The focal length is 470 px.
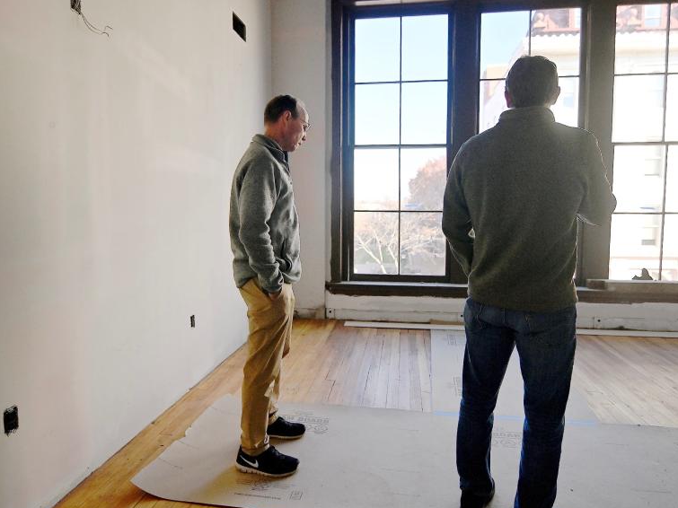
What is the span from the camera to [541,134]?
1323 millimetres

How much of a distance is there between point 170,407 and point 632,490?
2098 mm

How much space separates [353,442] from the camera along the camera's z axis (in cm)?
211

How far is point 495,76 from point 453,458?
135 inches

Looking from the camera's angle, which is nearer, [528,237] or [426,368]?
[528,237]

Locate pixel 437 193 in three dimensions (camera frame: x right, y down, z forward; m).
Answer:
(0.91, -0.56, 4.35)

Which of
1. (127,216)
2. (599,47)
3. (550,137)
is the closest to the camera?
(550,137)

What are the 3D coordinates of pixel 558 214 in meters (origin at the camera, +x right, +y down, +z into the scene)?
(0.61, -0.11, 1.32)

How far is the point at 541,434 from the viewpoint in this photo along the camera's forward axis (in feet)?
4.54

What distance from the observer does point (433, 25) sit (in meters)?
4.22

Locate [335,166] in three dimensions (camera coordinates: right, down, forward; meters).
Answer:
(-0.04, -0.83, 4.40)

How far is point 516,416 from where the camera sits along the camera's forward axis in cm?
238

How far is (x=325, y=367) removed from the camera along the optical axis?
3.10 m

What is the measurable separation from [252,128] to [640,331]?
3.66 m

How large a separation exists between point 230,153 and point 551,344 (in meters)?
2.64

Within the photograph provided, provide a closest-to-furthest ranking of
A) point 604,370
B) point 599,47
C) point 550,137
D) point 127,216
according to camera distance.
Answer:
point 550,137, point 127,216, point 604,370, point 599,47

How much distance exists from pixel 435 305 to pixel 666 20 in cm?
313

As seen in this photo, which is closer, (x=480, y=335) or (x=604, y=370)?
(x=480, y=335)

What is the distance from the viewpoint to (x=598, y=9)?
3.98m

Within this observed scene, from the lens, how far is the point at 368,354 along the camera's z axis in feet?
11.1

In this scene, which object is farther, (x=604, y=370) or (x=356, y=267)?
(x=356, y=267)

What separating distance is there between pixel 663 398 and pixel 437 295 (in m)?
1.90

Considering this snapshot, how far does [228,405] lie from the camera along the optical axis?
8.20 ft
